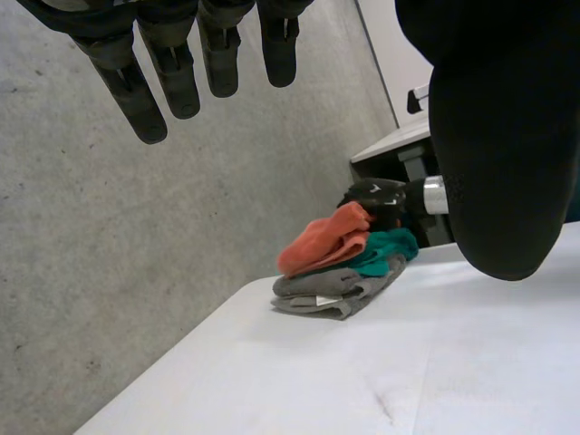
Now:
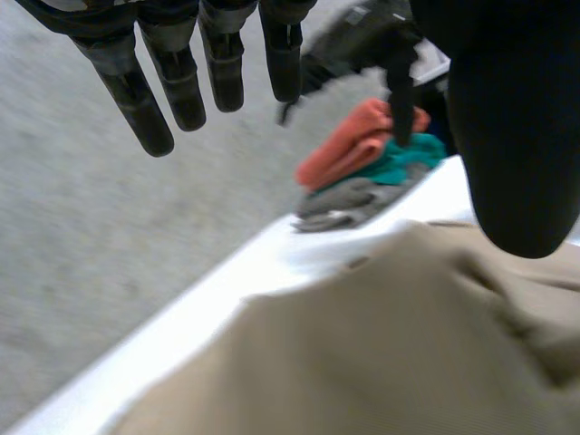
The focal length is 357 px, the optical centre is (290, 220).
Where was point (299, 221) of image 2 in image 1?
[277, 299]
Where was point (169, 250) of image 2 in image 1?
[136, 320]
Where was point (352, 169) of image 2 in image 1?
[337, 261]
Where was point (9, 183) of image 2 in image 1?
out of view
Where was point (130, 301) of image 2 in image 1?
[89, 381]
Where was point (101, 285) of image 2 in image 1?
[59, 364]
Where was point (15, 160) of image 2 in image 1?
out of view
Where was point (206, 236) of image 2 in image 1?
[175, 303]
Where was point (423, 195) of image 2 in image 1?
[405, 290]
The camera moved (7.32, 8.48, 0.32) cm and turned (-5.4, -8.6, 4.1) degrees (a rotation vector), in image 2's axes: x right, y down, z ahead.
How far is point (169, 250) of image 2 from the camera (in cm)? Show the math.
Same point in image 1: (136, 320)
Lens distortion: small
With the camera's turn undone = (136, 320) rotated by (5.4, 8.6, -4.1) degrees = (204, 289)
Shift in y = 289 - 250 = 39 px
Pixels from centre = 289 - 220 = 69 px
Depth = (focal length * move down - pixels from centre * move ahead) / shift = (357 * 8.48 - 69 * 0.32) / 39 = (3027.36 - 22.08) / 39 = 3005.28 / 39 = 77.1 cm
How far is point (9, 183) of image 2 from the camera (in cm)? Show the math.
Same point in image 1: out of view, so can't triangulate
Estimated depth ≈ 58.5 cm
